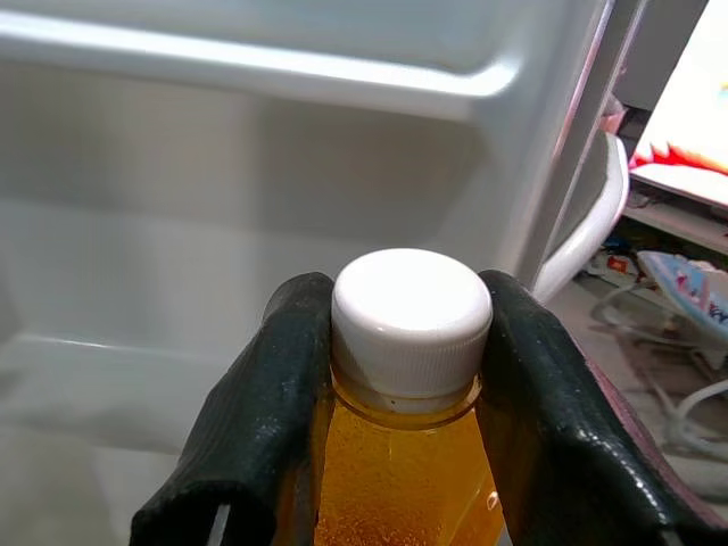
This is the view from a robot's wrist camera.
**distance camera the orange-juice bottle located at (x=398, y=479)
I need it in inches. Roughly is fine. Reply in plain English.**
The z-distance from the camera to the orange-juice bottle located at (x=398, y=479) is 3 inches.

**Report the depth value at the white cap located at (x=408, y=314). I need it in inches. Roughly is fine. Reply in plain English.**
Seen from the camera, the white cap located at (x=408, y=314) lies at a depth of 3 inches.

**camera to the point at (x=231, y=236) distance pls
I need it in inches. Roughly is fine. Reply in plain English.**
In camera coordinates, the point at (x=231, y=236) has a depth of 10 inches.

